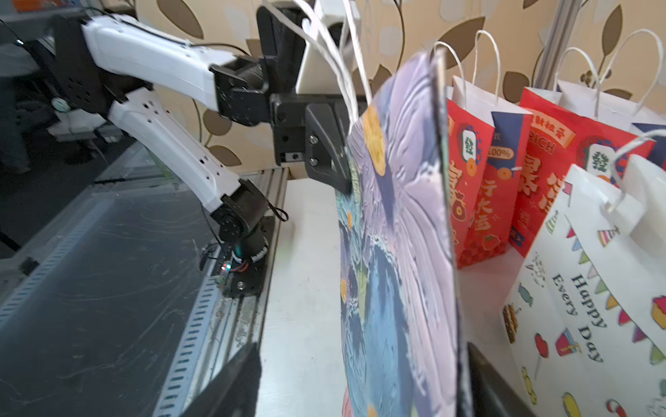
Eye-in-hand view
the point at [522, 226] vs the point at [204, 280], which is further away The point at [204, 280].
the point at [197, 9] vs the point at [128, 168], which is further away The point at [128, 168].
the point at [607, 381] vs the point at [221, 283], which is further away The point at [221, 283].
In this picture, how far from the camera is the point at [518, 16]? (Unit: inches) Roughly is fine. 24 in.
Please give distance of the point at [204, 280] from the point at [128, 168]. (Unit: inches) Roughly is fine. 25 in.
Determine the distance from the point at [221, 283] to the point at [518, 16]. (Unit: inches) Roughly is fine. 34 in.
How far would I have to move to get from the point at [522, 226] to the point at [607, 381] in a straight line? (Unit: inches) Roughly is fine. 13 in.
